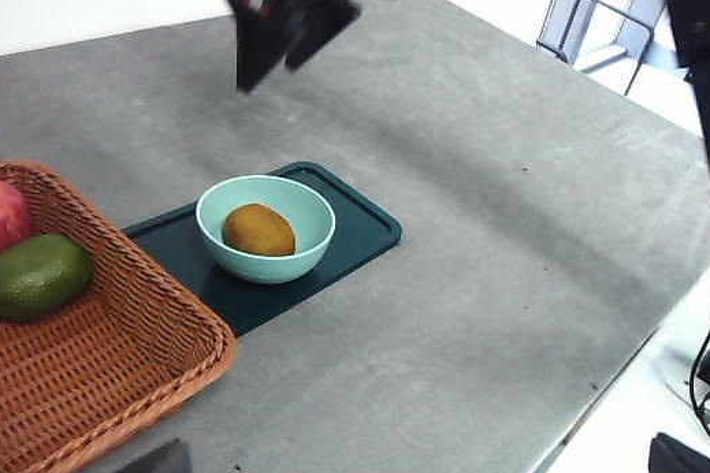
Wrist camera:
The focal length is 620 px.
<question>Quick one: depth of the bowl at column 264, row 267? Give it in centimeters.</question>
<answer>53.9</answer>
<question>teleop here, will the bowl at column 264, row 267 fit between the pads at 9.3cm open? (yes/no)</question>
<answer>No</answer>
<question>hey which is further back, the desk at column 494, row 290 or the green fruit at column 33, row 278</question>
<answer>desk</answer>
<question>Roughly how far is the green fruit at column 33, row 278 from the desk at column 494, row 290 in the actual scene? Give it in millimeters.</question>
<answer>402</answer>
